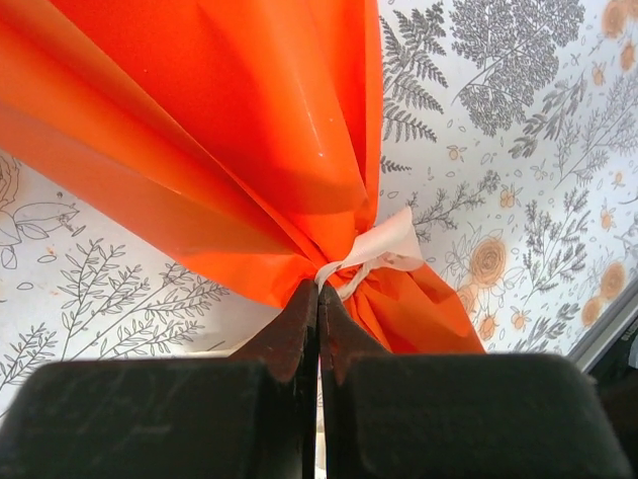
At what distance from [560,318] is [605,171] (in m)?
0.142

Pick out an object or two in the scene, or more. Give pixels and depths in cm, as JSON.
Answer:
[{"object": "paper", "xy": [228, 129], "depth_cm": 16.0}]

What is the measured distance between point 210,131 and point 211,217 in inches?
1.44

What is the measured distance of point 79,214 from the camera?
0.619 feet

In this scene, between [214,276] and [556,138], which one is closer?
[214,276]

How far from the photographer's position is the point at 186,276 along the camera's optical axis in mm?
215

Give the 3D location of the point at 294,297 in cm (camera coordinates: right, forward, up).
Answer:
(-0.8, 12.6, -1.8)

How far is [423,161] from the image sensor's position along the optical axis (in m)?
0.273

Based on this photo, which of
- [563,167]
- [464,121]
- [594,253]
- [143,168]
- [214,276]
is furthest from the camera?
[594,253]

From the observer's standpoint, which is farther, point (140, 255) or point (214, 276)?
point (140, 255)

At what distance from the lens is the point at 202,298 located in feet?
0.724

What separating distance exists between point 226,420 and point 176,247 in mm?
147

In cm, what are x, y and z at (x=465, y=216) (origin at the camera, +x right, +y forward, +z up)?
(11.0, 29.8, 1.7)

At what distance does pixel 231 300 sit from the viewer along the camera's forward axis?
228mm

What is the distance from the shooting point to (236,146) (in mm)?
162

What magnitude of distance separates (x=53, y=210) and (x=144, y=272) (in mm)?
51

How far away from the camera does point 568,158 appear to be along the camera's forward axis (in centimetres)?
34.1

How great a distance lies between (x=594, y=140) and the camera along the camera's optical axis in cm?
35.2
